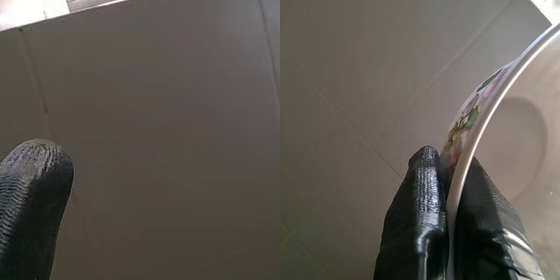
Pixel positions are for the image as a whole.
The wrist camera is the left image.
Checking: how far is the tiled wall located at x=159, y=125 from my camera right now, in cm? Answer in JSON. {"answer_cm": 33.9}
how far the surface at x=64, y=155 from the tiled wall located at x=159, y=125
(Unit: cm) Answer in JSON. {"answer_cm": 24.4}
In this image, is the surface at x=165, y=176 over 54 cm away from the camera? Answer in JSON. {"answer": false}
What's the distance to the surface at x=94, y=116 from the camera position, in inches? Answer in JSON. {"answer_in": 12.8}
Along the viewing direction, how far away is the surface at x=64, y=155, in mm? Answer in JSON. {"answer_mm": 98}
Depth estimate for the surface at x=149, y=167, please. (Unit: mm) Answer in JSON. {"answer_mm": 346}
